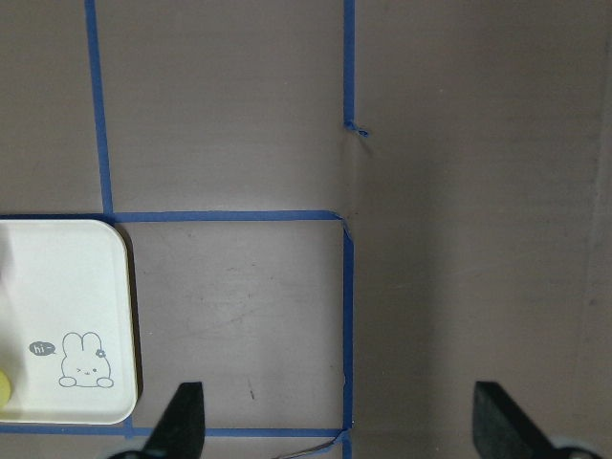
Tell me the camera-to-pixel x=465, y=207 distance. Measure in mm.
433
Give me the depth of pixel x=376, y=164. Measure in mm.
429
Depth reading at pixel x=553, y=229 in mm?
435
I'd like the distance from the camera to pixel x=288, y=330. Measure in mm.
462
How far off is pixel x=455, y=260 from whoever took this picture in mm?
443
